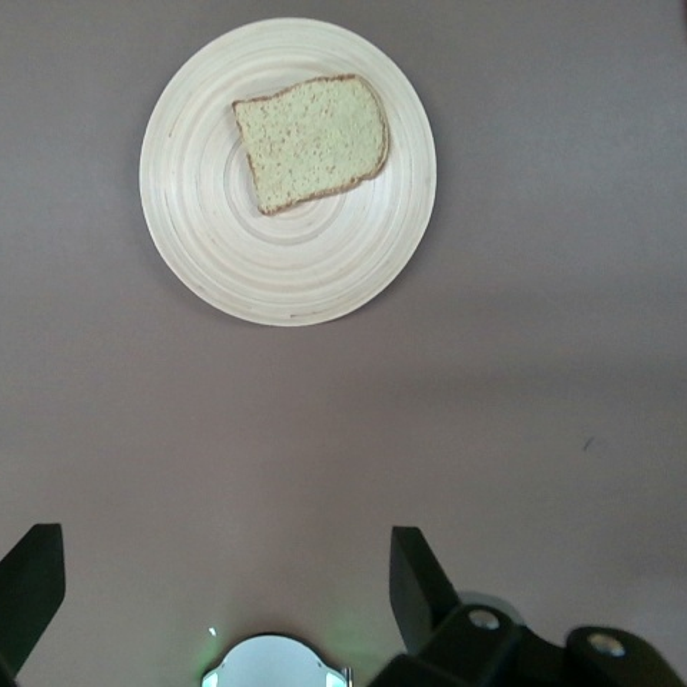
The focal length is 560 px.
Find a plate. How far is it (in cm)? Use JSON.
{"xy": [304, 265], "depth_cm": 60.5}
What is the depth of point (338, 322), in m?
0.635
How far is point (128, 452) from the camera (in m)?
0.683
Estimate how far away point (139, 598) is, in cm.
72.5
